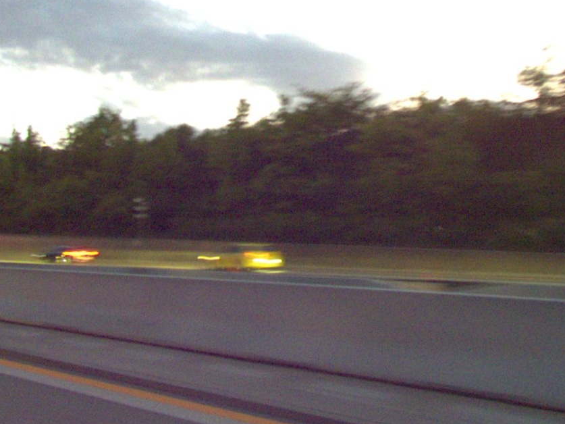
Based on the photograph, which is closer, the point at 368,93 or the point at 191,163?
the point at 368,93

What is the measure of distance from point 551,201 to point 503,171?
6431 millimetres

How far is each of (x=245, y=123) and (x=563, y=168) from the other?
96.0 ft

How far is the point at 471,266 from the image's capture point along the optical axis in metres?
33.4

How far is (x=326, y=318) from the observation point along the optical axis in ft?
22.1

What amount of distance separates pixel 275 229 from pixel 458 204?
477 inches

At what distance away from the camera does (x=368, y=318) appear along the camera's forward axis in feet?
21.2

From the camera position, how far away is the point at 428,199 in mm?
39109

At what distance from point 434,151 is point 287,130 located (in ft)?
41.7

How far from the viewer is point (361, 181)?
4240 centimetres

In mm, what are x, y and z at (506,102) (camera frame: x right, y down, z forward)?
(14239, -6815, 44184)

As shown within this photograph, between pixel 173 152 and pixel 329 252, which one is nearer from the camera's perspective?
pixel 329 252

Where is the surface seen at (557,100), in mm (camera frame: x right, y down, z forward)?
(18056, -7154, 45957)

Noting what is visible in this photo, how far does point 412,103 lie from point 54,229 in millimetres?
34840

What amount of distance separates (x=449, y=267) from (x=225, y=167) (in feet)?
86.9

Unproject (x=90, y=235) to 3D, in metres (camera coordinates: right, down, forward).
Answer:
(-15.98, 1.89, 54.90)

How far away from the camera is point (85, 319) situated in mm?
9013

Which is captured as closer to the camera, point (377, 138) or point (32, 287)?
point (32, 287)

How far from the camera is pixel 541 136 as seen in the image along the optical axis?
4387 cm

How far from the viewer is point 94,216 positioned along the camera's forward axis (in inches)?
2199

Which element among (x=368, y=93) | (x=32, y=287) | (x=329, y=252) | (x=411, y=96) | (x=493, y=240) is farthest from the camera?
(x=368, y=93)

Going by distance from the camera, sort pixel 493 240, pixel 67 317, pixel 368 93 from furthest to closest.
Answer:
pixel 368 93
pixel 493 240
pixel 67 317

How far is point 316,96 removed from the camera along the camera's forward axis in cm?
5178
